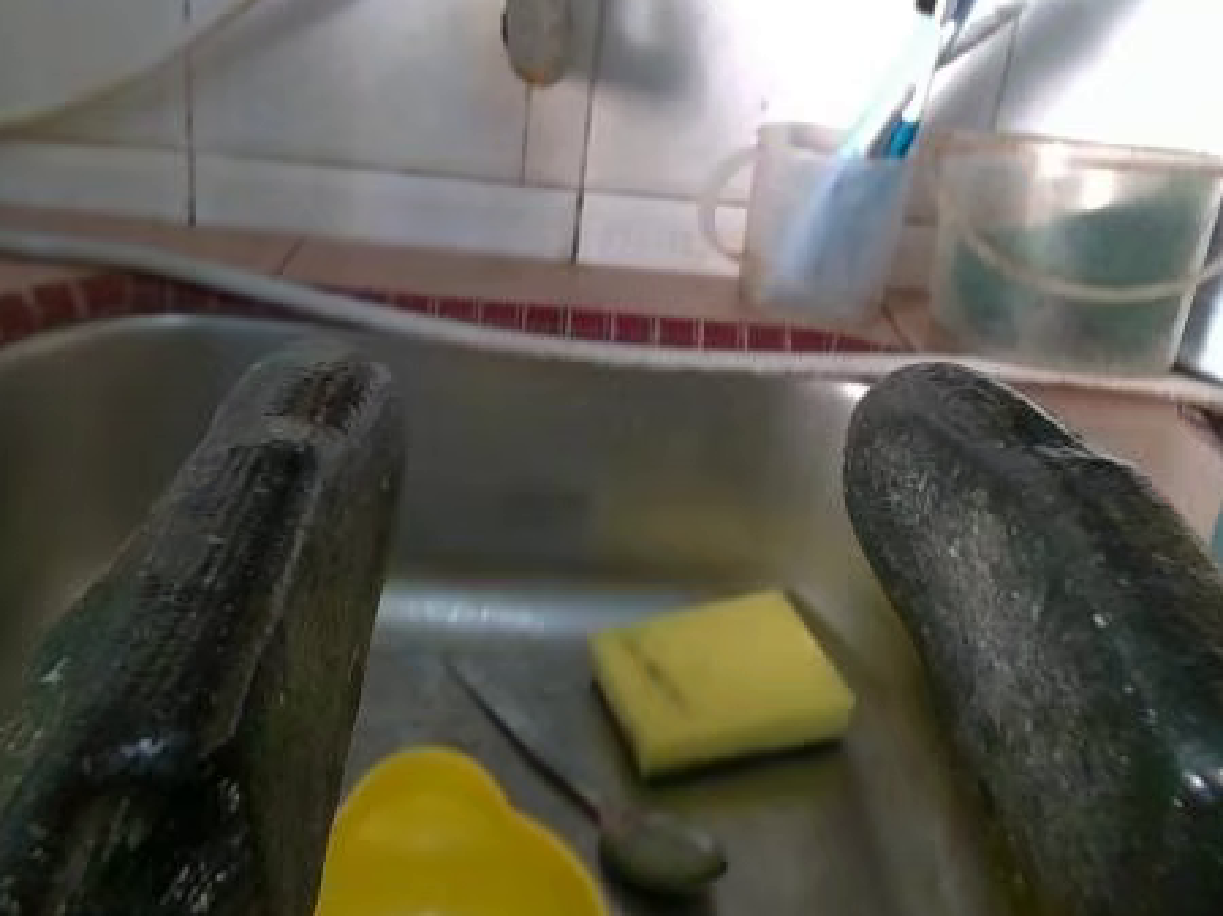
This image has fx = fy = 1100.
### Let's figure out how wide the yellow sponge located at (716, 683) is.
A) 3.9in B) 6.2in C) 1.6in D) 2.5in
D

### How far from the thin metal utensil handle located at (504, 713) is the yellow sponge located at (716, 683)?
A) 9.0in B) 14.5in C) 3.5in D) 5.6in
C

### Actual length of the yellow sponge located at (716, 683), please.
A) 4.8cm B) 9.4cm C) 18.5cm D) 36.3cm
B

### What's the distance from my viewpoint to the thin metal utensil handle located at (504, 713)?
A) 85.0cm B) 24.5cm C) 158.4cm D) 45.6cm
D

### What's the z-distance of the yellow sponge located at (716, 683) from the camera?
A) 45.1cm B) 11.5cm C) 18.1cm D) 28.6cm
A

